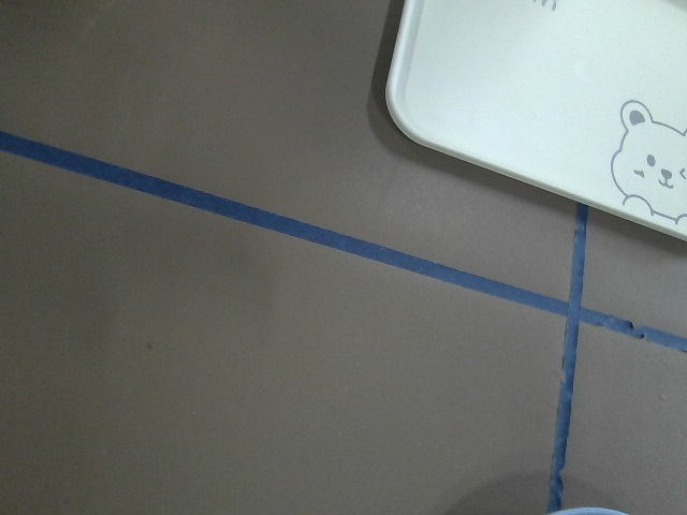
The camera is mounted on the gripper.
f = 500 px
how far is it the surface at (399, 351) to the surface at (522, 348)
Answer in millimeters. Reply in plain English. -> The straight-line distance between the surface at (399, 351) and the surface at (522, 348) is 84 mm.
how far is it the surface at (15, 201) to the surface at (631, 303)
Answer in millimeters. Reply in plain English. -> The straight-line distance between the surface at (15, 201) and the surface at (631, 303) is 385 mm.
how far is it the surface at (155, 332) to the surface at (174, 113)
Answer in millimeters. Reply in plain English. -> The straight-line distance between the surface at (155, 332) and the surface at (174, 113) is 122 mm.
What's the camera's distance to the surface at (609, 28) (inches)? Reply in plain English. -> The range from the camera to the surface at (609, 28) is 15.1 in.
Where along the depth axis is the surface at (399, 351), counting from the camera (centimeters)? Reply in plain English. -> The z-distance from the camera to the surface at (399, 351) is 29.5 cm.
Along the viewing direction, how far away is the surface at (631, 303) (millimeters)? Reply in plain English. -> The surface at (631, 303) has a depth from the camera of 350 mm.
